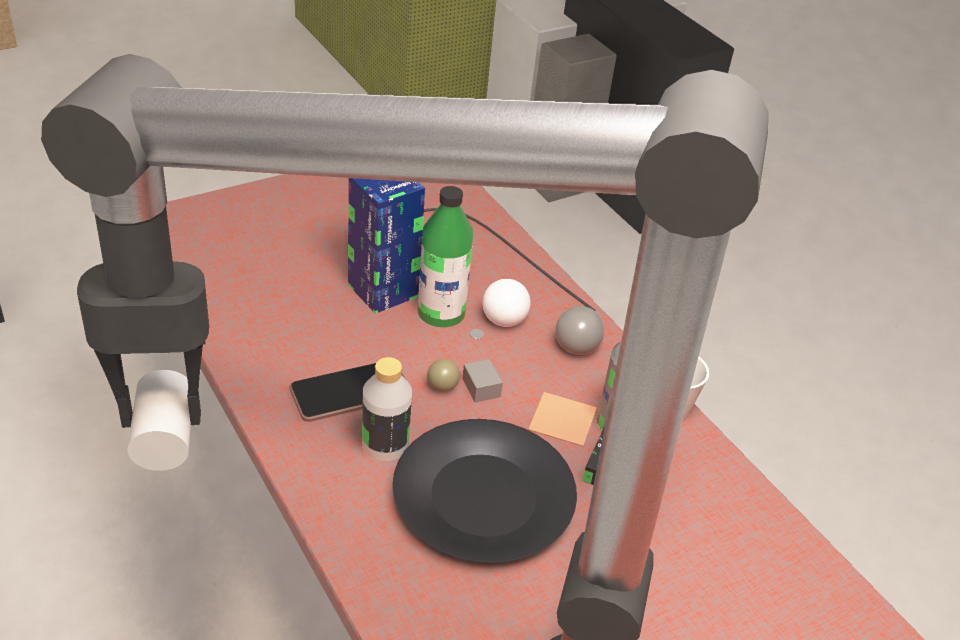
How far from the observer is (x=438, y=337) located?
149.2 cm

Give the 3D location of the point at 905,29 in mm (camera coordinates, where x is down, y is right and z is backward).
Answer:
(-1127, 1651, -4213)

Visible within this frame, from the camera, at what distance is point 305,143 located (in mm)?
737

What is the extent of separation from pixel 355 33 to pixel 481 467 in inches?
95.00

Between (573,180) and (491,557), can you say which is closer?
(573,180)

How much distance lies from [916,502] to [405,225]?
4.902ft

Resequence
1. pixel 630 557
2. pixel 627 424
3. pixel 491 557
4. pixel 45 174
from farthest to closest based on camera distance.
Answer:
pixel 45 174, pixel 491 557, pixel 630 557, pixel 627 424

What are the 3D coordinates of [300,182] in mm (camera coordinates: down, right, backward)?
(-221, -288, -1742)

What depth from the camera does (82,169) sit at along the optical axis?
79.0cm

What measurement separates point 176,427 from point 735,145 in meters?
0.582

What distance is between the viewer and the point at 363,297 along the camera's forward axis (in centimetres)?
152.9

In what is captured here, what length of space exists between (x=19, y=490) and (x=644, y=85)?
1.775 m

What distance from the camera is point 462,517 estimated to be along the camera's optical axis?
125.6cm

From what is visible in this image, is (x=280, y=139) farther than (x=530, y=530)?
No

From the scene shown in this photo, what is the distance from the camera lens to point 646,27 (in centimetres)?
280.0

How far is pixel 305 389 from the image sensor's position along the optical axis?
138.3 centimetres

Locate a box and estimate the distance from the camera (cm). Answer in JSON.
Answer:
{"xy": [385, 241], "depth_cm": 144.2}

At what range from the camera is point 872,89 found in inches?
150.08
